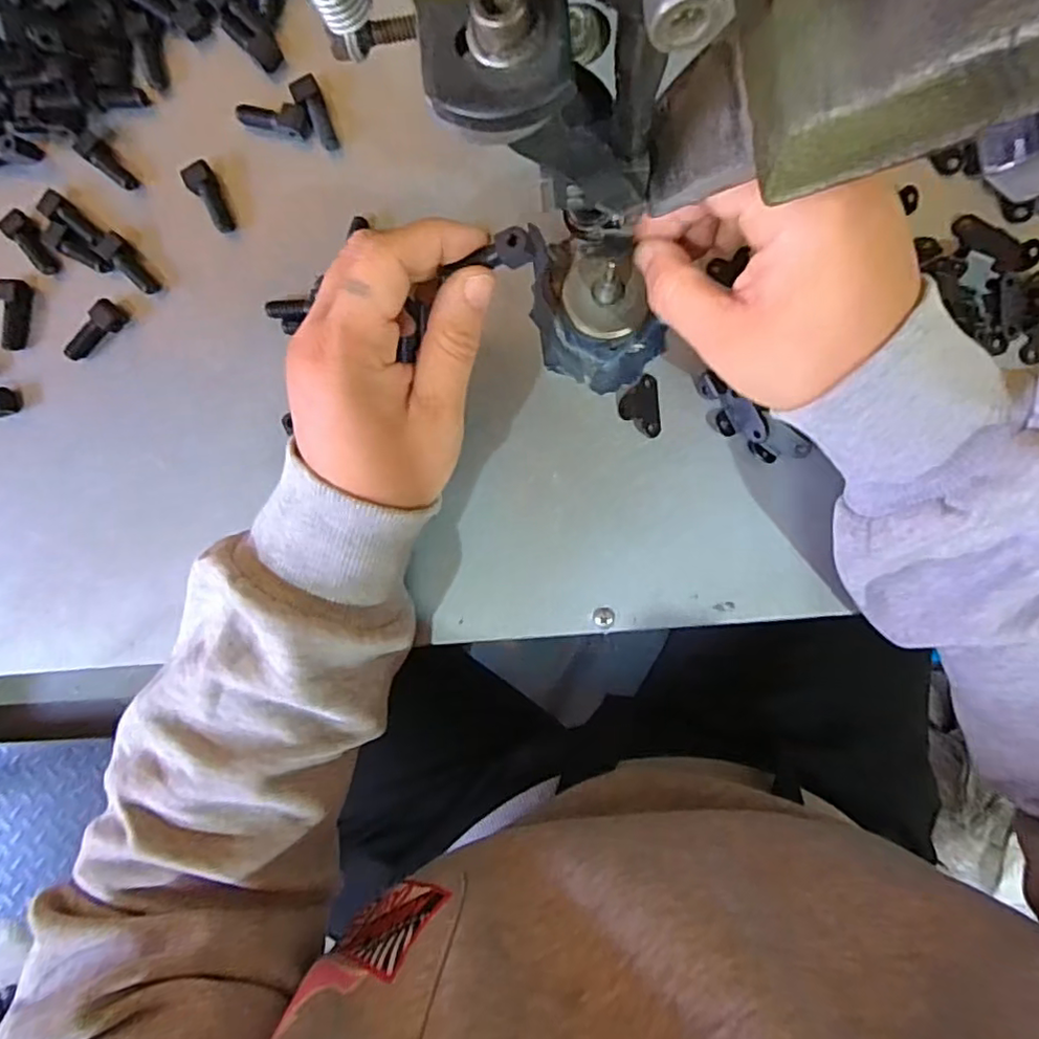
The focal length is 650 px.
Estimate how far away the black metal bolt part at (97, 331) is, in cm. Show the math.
Edges: (119, 304), (68, 359)
Real size ≈ 3.8 cm
Size in the image = √((119 − 68)² + (359 − 304)²) = 75 px
Distance = focal length × real size ÷ size in the image = 650 × 3.8 ÷ 75 = 32.9 cm
